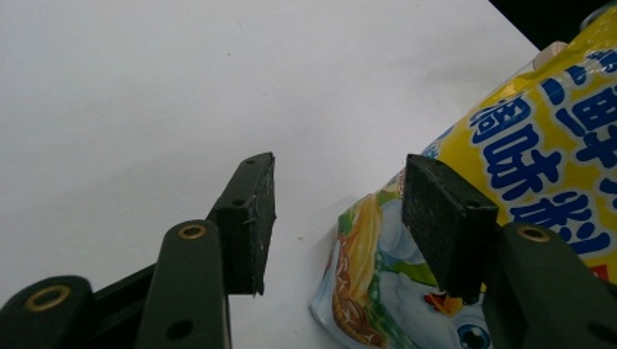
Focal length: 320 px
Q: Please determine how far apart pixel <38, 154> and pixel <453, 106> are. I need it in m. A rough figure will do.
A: That's roughly 0.34 meters.
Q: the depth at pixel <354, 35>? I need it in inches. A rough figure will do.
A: I'd estimate 13 inches.
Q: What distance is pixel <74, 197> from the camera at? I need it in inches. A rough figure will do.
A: It's 6 inches away.
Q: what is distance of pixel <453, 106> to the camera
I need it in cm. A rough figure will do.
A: Its depth is about 33 centimeters.
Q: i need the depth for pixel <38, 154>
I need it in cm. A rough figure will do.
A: About 16 centimeters from the camera.
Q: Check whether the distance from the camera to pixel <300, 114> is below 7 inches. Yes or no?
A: No.
